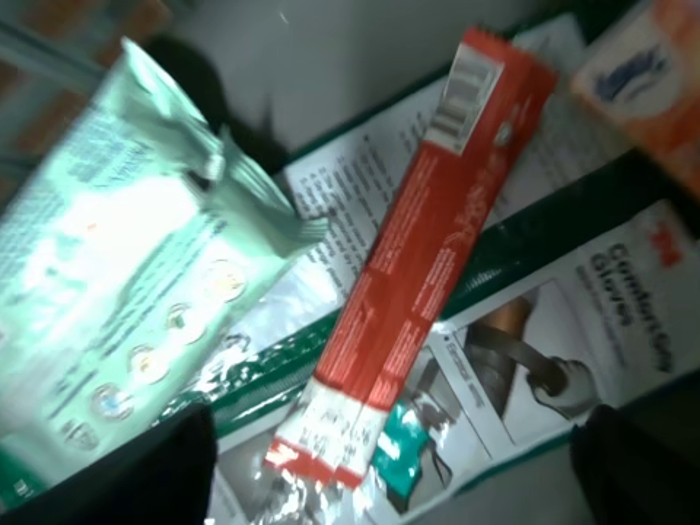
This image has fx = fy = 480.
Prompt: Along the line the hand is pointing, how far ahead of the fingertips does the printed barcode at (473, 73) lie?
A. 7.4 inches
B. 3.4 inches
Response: B

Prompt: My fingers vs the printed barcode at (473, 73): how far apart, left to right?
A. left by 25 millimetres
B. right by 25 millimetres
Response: B

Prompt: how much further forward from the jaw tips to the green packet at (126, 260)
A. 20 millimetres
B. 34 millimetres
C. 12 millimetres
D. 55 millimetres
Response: D

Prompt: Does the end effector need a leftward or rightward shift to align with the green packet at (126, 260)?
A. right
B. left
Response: B

